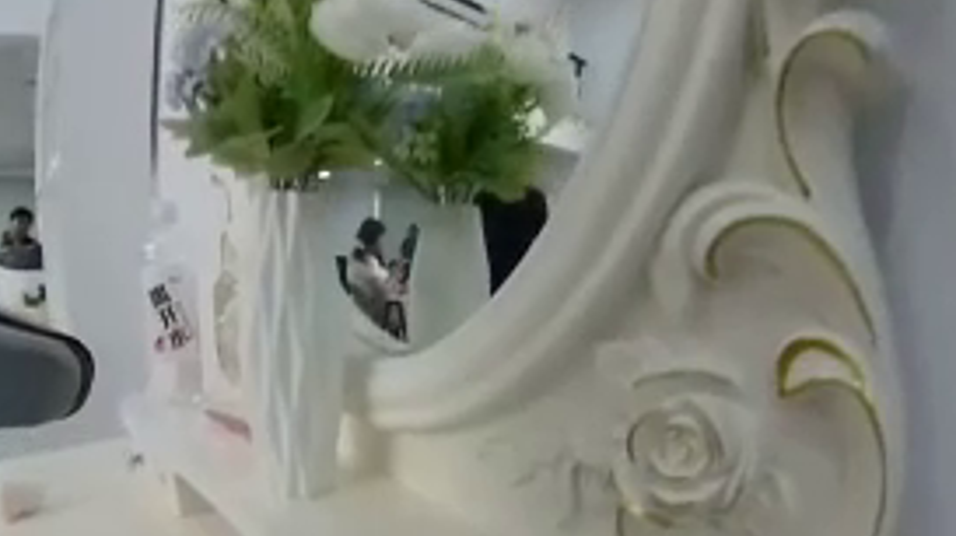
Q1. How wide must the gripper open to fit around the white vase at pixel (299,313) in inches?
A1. 2.5 in

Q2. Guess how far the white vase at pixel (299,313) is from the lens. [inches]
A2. 12.9 in

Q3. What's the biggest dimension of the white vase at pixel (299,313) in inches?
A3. 8.1 in

